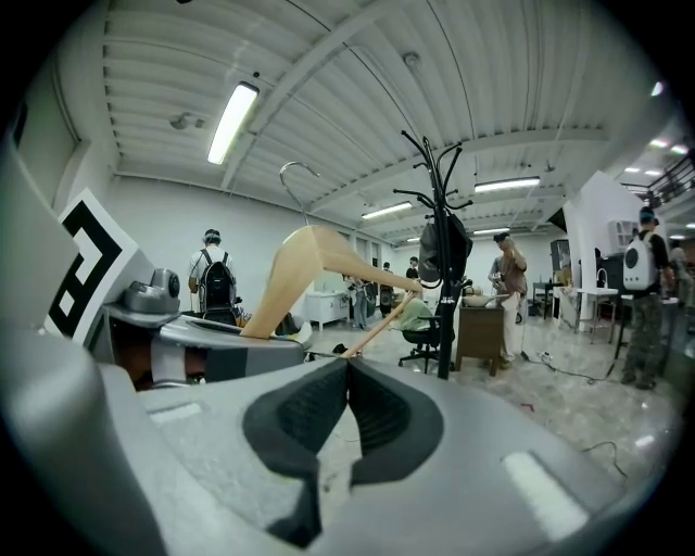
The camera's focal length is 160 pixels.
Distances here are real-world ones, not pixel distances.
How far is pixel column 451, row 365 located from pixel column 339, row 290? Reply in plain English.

Just about 3.01 m.

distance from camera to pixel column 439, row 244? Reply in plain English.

Estimated at 0.63 m.

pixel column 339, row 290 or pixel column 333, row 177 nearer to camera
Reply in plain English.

Looks like pixel column 333, row 177.

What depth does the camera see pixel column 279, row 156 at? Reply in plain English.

Maybe 2.07 m.

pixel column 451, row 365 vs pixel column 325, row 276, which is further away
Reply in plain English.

Pixel column 325, row 276 is deeper.

